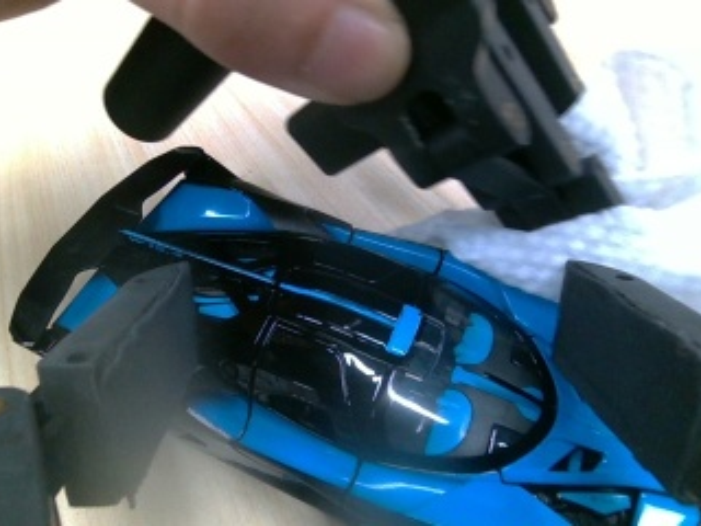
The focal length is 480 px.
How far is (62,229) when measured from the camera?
16.8 cm

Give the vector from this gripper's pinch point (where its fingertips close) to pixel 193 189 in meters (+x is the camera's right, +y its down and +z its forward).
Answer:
(-0.049, -0.027, 0.019)

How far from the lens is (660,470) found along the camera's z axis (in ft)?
0.214

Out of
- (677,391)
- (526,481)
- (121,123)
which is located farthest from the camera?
(121,123)

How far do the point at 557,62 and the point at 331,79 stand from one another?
0.063 meters

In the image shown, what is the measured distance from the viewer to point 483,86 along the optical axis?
71 mm

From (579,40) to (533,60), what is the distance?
0.139 meters

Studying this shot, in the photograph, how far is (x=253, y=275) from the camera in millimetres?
107

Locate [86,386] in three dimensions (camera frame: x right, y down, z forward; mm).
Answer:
(-31, 15, 55)

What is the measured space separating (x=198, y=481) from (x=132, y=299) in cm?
6.2

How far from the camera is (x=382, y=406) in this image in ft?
0.301

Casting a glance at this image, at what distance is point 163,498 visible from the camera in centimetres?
11.0

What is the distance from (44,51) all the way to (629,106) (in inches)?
11.04

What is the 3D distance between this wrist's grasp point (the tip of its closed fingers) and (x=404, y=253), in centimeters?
1.4

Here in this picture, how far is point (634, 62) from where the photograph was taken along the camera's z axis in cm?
10.7

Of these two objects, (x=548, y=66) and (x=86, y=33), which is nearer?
(x=548, y=66)

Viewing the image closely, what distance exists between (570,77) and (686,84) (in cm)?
2.2

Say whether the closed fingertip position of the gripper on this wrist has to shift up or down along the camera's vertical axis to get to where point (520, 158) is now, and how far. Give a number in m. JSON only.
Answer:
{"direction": "up", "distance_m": 0.026}

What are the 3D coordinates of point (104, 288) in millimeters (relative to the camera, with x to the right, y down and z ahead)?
(-61, 6, 115)

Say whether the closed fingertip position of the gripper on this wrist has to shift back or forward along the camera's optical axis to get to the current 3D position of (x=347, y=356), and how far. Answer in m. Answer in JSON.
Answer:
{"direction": "back", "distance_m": 0.019}

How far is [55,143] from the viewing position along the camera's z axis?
0.199m

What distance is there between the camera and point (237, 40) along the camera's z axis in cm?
6.3

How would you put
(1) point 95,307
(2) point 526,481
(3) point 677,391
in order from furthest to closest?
(1) point 95,307
(2) point 526,481
(3) point 677,391

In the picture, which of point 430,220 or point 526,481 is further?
point 430,220

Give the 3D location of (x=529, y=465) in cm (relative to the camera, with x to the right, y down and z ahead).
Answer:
(3.4, 3.8, 9.0)

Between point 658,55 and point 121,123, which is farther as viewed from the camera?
point 121,123
